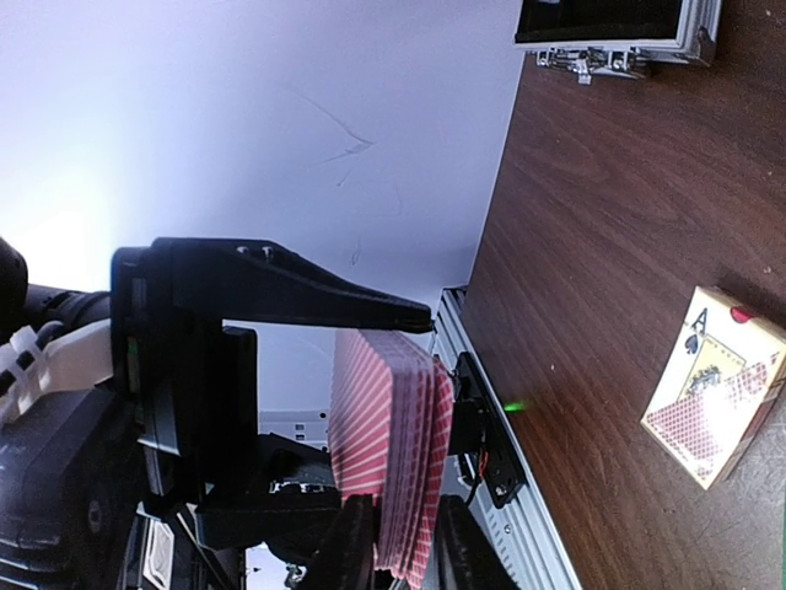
(1) How far left or right of the fingertips is the card box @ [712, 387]?
Solution: 159 millimetres right.
(2) Do you know how far the fingertips are from the silver-edged black case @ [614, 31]?
Solution: 273 millimetres.
